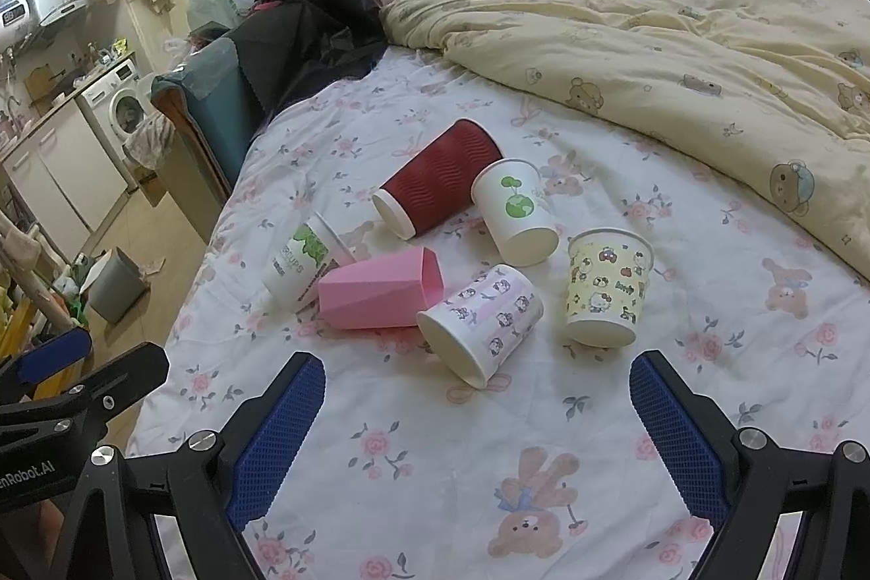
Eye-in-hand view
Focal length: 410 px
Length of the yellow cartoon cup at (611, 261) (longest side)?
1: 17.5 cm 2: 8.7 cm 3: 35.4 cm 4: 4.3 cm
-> 2
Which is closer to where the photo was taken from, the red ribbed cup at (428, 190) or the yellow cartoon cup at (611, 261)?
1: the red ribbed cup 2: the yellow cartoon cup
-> 2
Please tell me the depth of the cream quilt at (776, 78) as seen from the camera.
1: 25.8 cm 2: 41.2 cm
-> 2
